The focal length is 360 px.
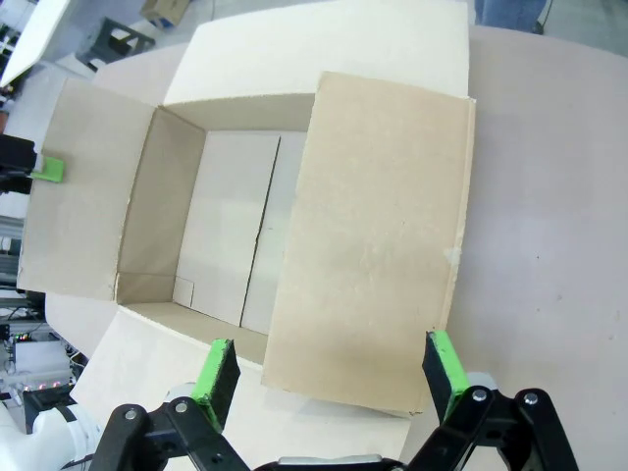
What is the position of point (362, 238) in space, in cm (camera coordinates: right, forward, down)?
(3.3, 24.3, -0.3)

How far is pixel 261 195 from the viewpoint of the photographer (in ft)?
1.402

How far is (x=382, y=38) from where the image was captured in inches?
11.38

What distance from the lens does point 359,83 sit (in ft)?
0.810

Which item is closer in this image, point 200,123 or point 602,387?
point 602,387

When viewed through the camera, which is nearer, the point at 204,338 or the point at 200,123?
the point at 204,338

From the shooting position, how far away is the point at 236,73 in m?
0.344

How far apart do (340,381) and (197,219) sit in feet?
1.033

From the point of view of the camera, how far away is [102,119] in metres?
0.333

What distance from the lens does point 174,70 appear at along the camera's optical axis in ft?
1.722

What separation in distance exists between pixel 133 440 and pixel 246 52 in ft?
1.234

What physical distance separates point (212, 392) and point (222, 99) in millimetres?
322

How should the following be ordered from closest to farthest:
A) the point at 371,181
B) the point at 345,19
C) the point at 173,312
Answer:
1. the point at 371,181
2. the point at 345,19
3. the point at 173,312

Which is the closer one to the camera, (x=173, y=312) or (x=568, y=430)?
(x=568, y=430)

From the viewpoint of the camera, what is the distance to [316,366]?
24.1 cm

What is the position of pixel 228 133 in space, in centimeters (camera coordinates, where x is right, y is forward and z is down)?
(-11.8, 46.0, -15.0)

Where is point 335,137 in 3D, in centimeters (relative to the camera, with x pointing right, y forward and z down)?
(1.5, 24.7, -7.6)

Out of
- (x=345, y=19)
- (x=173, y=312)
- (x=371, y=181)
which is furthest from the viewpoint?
(x=173, y=312)

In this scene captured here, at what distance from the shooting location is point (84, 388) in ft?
1.017

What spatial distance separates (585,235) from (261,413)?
349mm

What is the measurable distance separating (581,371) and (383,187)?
0.918 ft

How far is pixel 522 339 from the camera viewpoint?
30.1cm

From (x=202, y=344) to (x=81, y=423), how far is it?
44.4 centimetres
